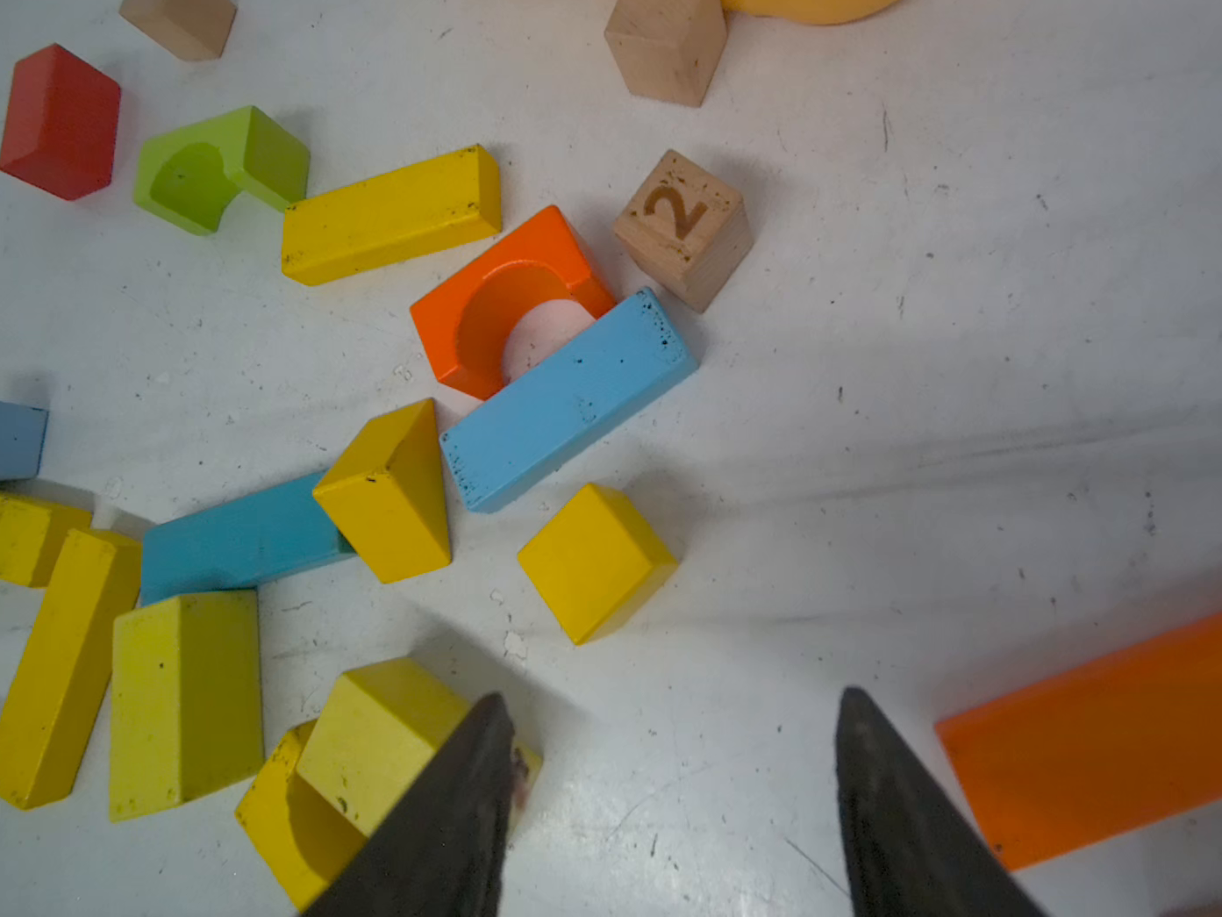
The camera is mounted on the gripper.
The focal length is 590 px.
Q: When you look at this picture and think about how far things are from the camera, which would you say is nearer, the yellow cube at (596, 563) or the yellow block at (420, 209)?
A. the yellow block
B. the yellow cube
A: B
Q: How long is the blue bar at (566, 403) at its longest point?
A. 0.344 meters
B. 0.086 meters
C. 0.217 meters
D. 0.137 meters
A: B
Q: Can I get the width of the blue bar at (566, 403)?
A. 0.030 meters
B. 0.066 meters
A: A
